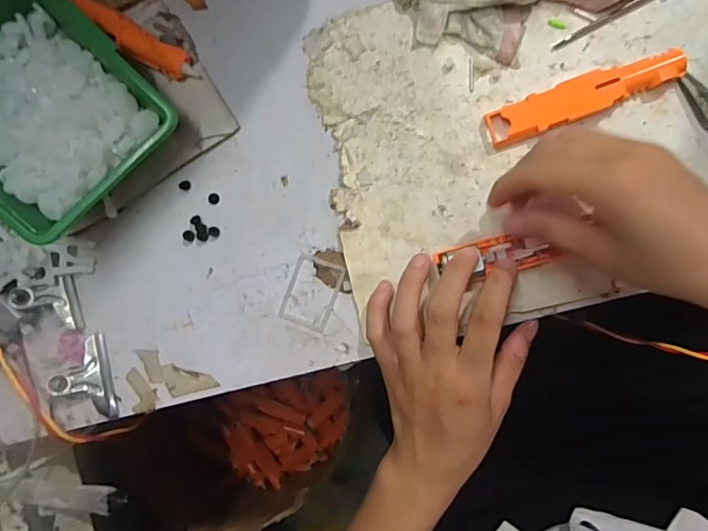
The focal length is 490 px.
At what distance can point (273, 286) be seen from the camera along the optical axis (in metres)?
0.328

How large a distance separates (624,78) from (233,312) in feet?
0.929

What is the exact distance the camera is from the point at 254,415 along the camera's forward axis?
823 millimetres

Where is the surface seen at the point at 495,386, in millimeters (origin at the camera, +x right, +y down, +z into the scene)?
(87, 74, 296)

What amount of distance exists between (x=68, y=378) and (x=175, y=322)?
0.074 m

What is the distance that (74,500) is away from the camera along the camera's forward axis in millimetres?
374

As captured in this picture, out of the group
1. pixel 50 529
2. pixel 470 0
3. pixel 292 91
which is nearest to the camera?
pixel 470 0

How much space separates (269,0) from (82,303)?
0.236m

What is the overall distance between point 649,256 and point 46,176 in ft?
1.084

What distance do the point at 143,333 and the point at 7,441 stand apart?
0.397 ft

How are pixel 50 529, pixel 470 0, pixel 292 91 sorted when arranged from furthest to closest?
pixel 50 529, pixel 292 91, pixel 470 0

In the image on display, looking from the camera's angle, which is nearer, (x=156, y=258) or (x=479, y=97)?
(x=479, y=97)

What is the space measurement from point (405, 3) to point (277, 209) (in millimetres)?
153

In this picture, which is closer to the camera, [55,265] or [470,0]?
[470,0]

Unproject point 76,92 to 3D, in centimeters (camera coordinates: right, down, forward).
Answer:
(-16.1, -10.1, 30.2)

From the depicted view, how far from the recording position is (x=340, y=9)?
0.317 metres

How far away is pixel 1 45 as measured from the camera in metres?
0.300

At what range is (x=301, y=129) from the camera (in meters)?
0.323

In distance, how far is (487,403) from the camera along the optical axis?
28.0 cm

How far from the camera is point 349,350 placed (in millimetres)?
322

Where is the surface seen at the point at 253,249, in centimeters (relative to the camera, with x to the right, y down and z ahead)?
(-6.5, -1.0, 33.0)

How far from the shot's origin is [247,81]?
0.326 meters
